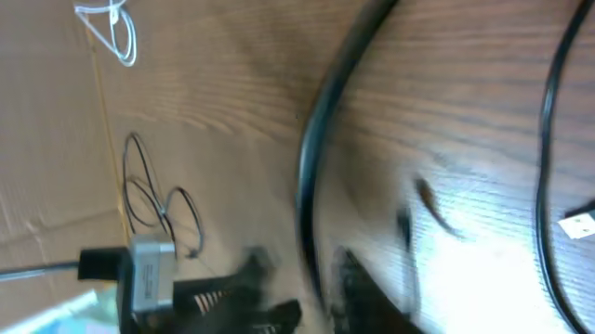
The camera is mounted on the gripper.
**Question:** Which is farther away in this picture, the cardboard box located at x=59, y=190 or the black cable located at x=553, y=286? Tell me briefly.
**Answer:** The cardboard box, I'd say.

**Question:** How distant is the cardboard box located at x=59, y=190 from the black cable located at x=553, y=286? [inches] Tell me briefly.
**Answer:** About 34.5 inches, straight-line.

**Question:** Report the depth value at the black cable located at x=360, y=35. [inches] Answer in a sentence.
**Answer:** It's about 9.4 inches away.

